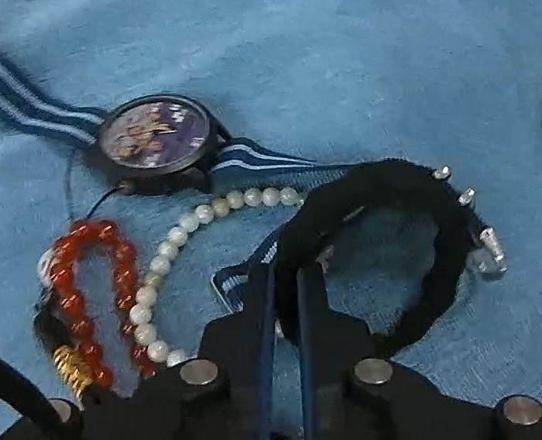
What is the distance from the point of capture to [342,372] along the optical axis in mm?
83

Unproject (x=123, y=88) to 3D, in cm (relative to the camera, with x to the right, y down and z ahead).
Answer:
(-5.4, -4.7, 16.3)

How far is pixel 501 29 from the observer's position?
19.4 cm

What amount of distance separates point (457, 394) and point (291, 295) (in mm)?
62

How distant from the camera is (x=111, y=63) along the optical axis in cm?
16.7

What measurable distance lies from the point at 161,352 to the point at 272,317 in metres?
0.041

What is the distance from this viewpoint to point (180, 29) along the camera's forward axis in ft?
0.579

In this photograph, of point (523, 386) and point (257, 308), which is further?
point (523, 386)

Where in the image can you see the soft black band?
(379, 249)

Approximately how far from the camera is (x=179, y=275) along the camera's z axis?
139 millimetres

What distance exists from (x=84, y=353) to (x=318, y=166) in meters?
0.091

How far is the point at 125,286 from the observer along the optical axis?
0.134 meters

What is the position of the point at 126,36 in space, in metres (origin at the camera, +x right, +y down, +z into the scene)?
(-0.058, -0.071, 0.173)

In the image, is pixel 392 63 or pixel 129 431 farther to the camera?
pixel 392 63

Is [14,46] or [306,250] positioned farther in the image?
[14,46]

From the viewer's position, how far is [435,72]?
6.94 inches

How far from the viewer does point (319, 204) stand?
12.1cm

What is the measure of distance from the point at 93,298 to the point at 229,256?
0.043 meters
